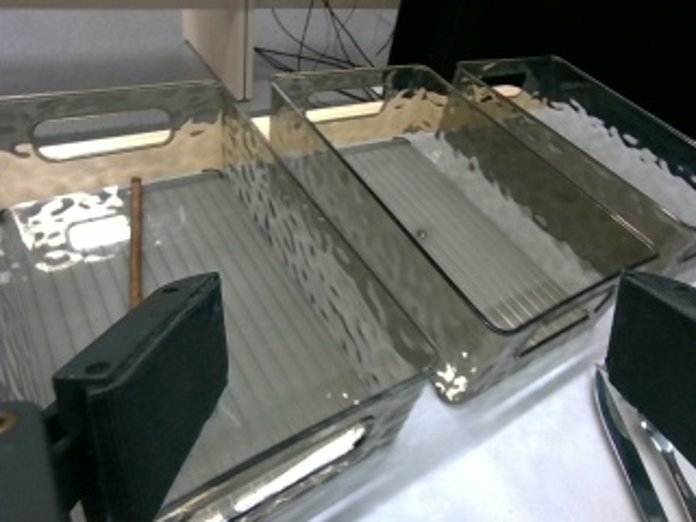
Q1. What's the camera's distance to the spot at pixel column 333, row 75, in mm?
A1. That's 383 mm.

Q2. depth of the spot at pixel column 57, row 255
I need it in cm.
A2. 30.5 cm, roughly.

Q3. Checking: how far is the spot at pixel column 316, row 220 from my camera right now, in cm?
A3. Roughly 26.6 cm.

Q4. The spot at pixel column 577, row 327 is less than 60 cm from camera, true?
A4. Yes

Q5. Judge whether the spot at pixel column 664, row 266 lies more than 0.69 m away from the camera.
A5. No

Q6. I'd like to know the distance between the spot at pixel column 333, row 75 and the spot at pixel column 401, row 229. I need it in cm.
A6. It's about 18.5 cm.

